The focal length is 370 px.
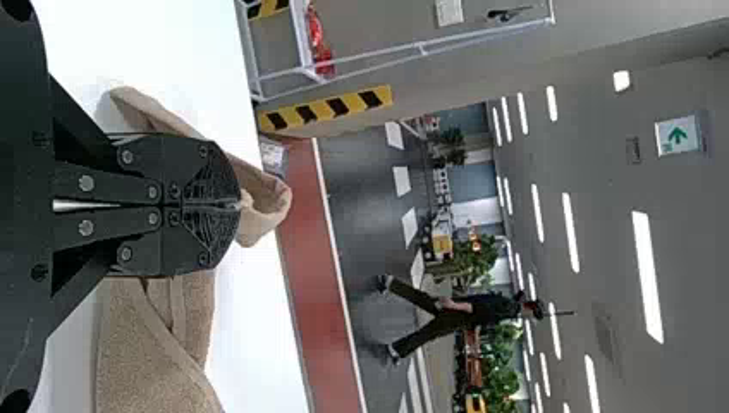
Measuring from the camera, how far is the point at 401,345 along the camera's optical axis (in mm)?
4670

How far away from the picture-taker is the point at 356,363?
320.6 cm

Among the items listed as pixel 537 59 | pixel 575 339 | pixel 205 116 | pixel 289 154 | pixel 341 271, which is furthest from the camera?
pixel 575 339

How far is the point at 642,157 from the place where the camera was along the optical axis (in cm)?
330.2

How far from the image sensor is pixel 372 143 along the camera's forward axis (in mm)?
5281

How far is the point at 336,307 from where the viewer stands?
2990 mm

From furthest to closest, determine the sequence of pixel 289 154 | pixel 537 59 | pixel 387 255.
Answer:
pixel 387 255 > pixel 289 154 > pixel 537 59

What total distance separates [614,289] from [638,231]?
1.292m

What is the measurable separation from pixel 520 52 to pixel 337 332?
2293 mm

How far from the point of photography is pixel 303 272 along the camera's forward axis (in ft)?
8.237

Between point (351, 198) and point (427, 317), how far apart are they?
143.13 inches

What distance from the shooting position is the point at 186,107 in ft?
1.329

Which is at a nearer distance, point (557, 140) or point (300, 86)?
point (300, 86)

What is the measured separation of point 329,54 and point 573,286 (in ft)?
19.887

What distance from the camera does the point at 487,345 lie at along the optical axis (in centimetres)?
1204.1

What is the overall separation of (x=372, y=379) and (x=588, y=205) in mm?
3588

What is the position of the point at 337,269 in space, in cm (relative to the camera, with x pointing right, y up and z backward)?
(-22.6, -54.3, -315.1)

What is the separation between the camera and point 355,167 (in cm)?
421.4

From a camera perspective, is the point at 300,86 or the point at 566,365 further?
the point at 566,365

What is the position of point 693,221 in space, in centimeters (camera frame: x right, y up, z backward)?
(242.0, -11.9, -270.9)

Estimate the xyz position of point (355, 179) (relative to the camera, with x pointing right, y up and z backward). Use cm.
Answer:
(-10.7, 27.8, -413.9)

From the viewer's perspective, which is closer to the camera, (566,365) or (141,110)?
(141,110)

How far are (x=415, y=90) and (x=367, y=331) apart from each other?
8.304 ft
